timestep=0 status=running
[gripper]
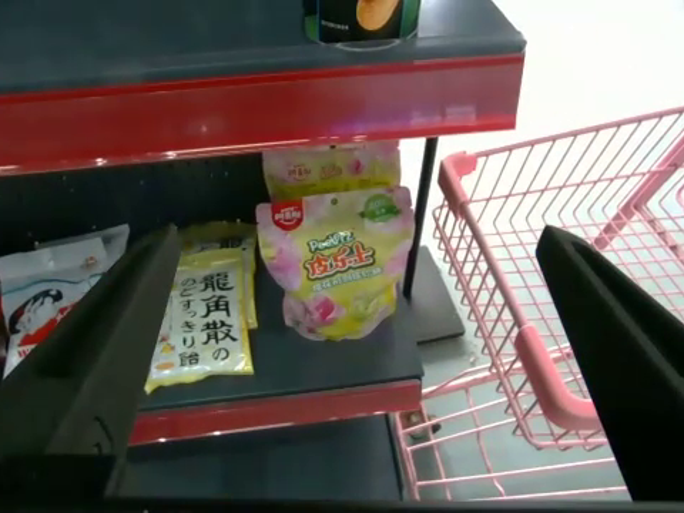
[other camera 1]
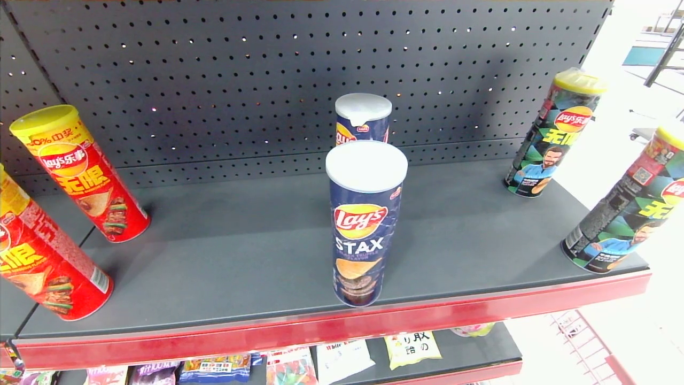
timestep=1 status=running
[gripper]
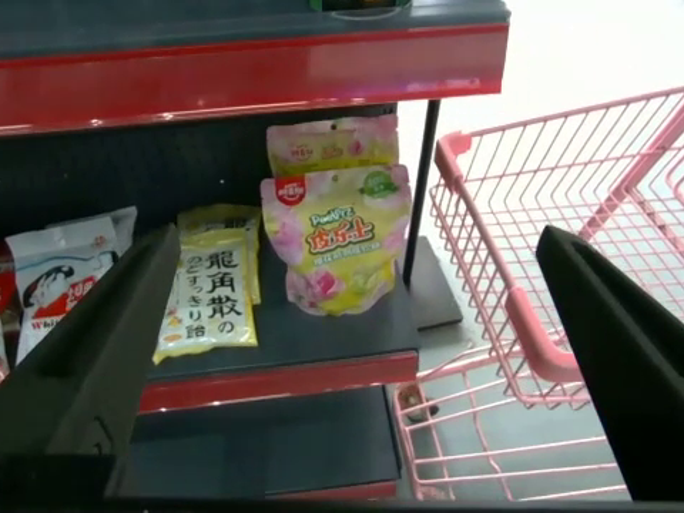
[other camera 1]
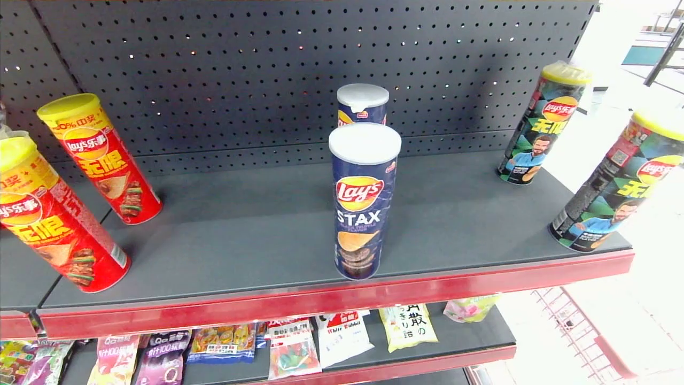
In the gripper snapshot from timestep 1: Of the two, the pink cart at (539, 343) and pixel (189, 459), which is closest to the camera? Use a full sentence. Looking at the pink cart at (539, 343) and pixel (189, 459), the camera sits closer to the pink cart at (539, 343).
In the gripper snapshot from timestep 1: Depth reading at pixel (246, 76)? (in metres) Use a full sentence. The distance from the camera to pixel (246, 76) is 0.308 meters.
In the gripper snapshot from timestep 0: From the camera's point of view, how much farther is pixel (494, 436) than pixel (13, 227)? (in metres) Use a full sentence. Depth-wise, pixel (494, 436) exceeds pixel (13, 227) by 0.359 meters.
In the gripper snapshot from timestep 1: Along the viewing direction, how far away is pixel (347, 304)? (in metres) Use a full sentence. In camera coordinates, pixel (347, 304) has a depth of 0.642 meters.
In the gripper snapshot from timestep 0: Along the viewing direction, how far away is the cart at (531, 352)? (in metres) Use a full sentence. Relative to the camera, the cart at (531, 352) sits at a depth of 0.363 meters.
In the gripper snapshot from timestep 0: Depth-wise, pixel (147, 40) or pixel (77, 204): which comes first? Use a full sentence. Looking at pixel (147, 40) and pixel (77, 204), the camera sits closer to pixel (147, 40).
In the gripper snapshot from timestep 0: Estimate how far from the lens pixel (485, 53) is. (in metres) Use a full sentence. From where the picture was taken, pixel (485, 53) is about 0.290 meters away.
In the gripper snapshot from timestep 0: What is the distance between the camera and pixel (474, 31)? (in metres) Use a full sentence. Along the camera's viewing axis, pixel (474, 31) is 0.291 meters out.
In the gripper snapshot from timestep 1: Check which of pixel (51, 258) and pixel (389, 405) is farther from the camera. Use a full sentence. Checking pixel (51, 258) against pixel (389, 405), the farther from the camera turns out to be pixel (389, 405).
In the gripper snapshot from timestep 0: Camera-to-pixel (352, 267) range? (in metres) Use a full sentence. The z-distance from the camera to pixel (352, 267) is 0.556 meters.
